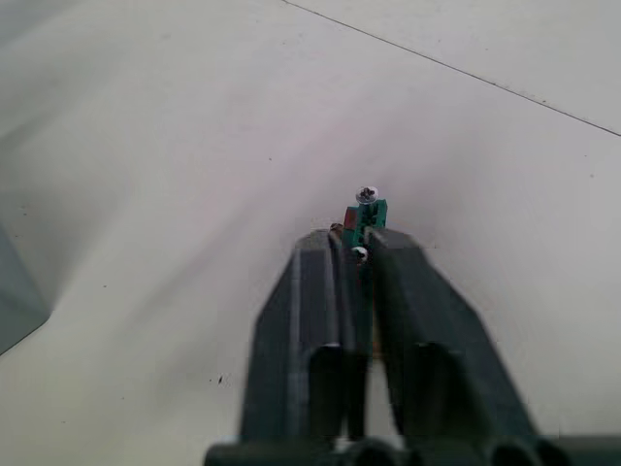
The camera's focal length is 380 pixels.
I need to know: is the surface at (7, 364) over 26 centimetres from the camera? no
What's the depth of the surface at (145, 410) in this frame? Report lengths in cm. about 9.9 centimetres
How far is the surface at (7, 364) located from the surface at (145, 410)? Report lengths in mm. about 48 millimetres
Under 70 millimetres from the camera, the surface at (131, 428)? no
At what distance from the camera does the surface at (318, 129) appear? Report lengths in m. about 0.155 metres
